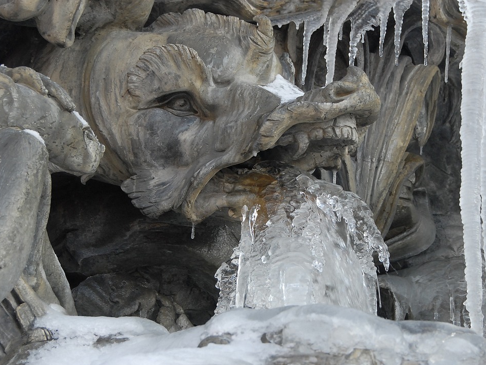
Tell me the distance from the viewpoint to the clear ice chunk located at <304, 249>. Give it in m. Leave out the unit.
2.865
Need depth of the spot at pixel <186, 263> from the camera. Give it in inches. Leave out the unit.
127.5
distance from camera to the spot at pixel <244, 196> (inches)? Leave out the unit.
115.2
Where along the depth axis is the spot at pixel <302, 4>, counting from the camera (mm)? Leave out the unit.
3193
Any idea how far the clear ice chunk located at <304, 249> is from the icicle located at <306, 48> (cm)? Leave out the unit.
65.9
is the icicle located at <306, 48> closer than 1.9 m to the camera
No
